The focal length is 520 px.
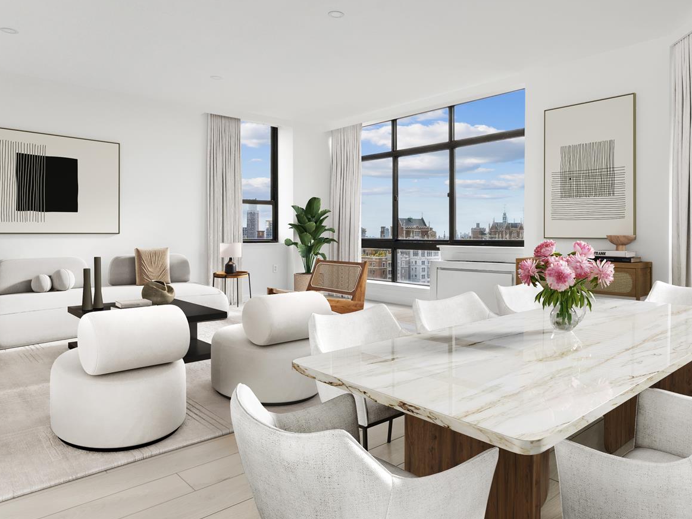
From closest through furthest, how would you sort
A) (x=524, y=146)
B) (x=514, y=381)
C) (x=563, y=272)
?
1. (x=514, y=381)
2. (x=563, y=272)
3. (x=524, y=146)

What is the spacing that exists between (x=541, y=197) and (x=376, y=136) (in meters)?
3.11

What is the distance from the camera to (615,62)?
453 cm

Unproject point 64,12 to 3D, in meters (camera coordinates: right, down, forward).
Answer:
(-2.08, -1.87, 4.17)

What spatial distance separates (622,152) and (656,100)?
519mm

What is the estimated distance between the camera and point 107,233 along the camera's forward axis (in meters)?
6.45

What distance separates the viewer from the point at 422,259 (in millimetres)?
7134

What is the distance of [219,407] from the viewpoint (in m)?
3.22

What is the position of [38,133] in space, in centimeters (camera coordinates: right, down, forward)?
(-322, -135, 598)

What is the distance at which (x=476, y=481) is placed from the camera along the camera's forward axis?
1109 millimetres

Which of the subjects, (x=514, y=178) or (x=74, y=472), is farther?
(x=514, y=178)

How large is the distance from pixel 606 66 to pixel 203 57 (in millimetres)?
3822

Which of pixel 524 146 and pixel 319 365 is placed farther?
pixel 524 146

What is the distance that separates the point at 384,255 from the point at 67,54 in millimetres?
4418

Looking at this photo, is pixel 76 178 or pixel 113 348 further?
pixel 76 178

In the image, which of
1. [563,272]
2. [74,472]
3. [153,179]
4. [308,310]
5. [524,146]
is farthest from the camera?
[153,179]

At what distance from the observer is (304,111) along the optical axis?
7.28m

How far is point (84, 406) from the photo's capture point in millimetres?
2620

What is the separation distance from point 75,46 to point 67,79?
1.17 metres

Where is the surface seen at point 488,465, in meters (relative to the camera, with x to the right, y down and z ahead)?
(0.32, 0.45, 1.13)

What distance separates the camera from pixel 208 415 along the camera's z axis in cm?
308

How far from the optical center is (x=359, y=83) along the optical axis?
5890mm

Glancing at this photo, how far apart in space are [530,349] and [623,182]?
351cm
